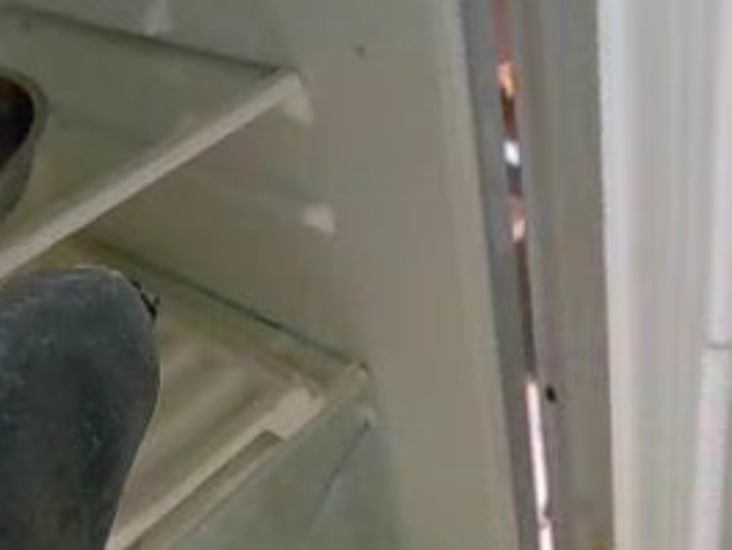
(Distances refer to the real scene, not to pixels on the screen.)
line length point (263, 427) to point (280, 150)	140 mm
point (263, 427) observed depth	574 mm
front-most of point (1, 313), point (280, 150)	point (1, 313)
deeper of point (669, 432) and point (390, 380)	point (390, 380)
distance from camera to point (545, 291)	504 mm
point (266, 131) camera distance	555 mm
